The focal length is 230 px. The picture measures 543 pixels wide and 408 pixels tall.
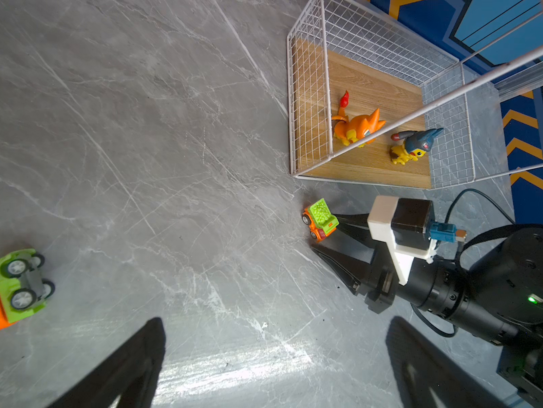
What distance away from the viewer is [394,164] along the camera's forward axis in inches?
15.02

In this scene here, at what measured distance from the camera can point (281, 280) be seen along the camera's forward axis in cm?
28.8

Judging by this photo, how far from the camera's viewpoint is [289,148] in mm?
311

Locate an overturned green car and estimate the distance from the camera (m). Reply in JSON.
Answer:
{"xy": [13, 286], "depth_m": 0.172}

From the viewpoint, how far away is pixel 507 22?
0.48 meters

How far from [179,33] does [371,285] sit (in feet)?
1.12

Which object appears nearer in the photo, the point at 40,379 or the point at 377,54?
the point at 40,379

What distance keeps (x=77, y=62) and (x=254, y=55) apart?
0.19 metres

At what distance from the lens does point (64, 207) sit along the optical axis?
0.688 ft

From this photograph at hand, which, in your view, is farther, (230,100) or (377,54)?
(377,54)

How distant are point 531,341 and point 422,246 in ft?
0.46

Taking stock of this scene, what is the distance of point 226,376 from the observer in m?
0.25

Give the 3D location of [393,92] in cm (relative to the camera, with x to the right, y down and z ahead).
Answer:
(22.1, -18.8, 40.3)

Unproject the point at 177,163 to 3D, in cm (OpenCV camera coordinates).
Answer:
(-10.3, -4.2, 25.2)

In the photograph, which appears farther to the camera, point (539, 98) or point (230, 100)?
point (539, 98)

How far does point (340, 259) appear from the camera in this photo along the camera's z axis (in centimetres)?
26.7

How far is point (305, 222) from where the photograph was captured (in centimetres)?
31.0

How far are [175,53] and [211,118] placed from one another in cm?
7.8
